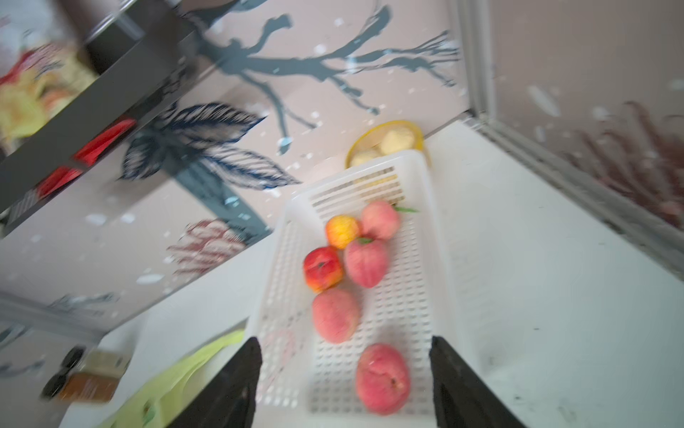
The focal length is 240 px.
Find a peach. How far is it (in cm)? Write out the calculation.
Location: (383, 378)
Edges: (355, 379), (410, 379)
Apparent size = 410 − 355 = 55 px
True size ≈ 5.9 cm
Depth = focal length × true size / apparent size = 240 × 5.9 / 55 = 25.7 cm
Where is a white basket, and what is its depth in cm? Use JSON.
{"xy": [305, 391], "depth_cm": 33.4}
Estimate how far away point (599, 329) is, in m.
0.24
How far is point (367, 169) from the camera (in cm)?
39.7
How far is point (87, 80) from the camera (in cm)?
29.2
